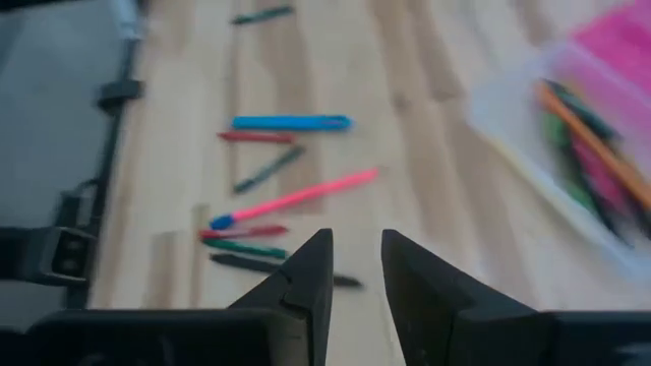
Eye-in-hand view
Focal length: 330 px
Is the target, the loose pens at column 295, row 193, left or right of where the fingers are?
To line up with the loose pens at column 295, row 193, the gripper must shift left.
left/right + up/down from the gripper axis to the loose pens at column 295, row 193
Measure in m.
To line the gripper up with the loose pens at column 295, row 193 in its own frame, it should move 0.042 metres left and 0.070 metres down.
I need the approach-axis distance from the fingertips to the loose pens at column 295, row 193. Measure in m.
Measured along the approach axis, the fingertips are short of the loose pens at column 295, row 193 by 0.214 metres.
